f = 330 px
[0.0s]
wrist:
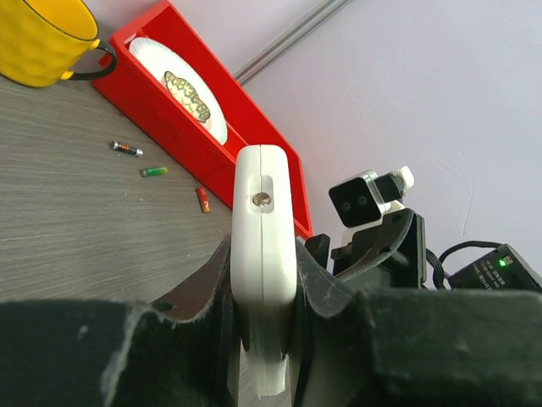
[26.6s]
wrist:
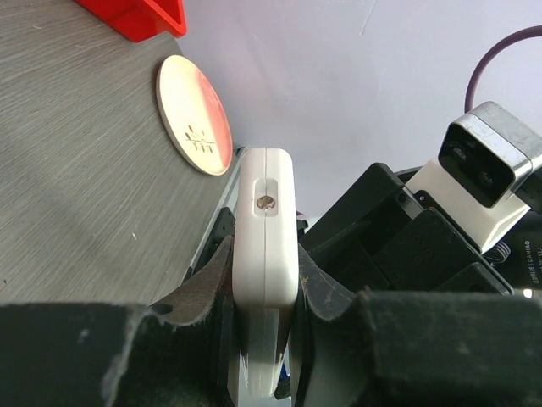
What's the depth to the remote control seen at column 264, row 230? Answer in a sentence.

From the viewpoint of this photo, the remote control seen at column 264, row 230 is 8.7 cm away.

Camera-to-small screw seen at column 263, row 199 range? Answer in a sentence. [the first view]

By my estimate, the small screw seen at column 263, row 199 is 9.7 cm from the camera.

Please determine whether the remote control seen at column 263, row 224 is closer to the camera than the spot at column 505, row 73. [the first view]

yep

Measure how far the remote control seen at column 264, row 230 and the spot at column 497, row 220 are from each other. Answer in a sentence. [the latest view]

The real-world distance between the remote control seen at column 264, row 230 and the spot at column 497, row 220 is approximately 15.2 cm.

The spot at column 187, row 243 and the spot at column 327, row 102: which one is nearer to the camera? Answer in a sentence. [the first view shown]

Of the spot at column 187, row 243 and the spot at column 327, row 102, nearest the camera position is the spot at column 187, row 243.

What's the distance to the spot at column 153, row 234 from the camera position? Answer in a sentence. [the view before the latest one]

The z-distance from the camera to the spot at column 153, row 234 is 39.5 cm.

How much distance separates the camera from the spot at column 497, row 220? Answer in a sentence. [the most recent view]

Along the camera's viewing axis, the spot at column 497, row 220 is 17.6 cm out.

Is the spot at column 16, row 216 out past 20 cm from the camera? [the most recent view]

yep

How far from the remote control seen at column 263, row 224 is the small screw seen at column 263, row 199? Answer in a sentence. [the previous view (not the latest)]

The direct distance between the small screw seen at column 263, row 199 and the remote control seen at column 263, row 224 works out to 0.9 cm.

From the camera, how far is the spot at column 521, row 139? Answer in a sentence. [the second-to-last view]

The estimated depth of the spot at column 521, row 139 from the camera is 62.0 cm.

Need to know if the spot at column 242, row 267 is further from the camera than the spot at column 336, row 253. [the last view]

nope

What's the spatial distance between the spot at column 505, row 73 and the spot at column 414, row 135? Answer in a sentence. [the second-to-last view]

The actual distance between the spot at column 505, row 73 and the spot at column 414, row 135 is close to 19.2 cm.

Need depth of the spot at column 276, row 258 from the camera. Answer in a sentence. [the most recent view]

The distance between the camera and the spot at column 276, row 258 comes out to 8.3 cm.

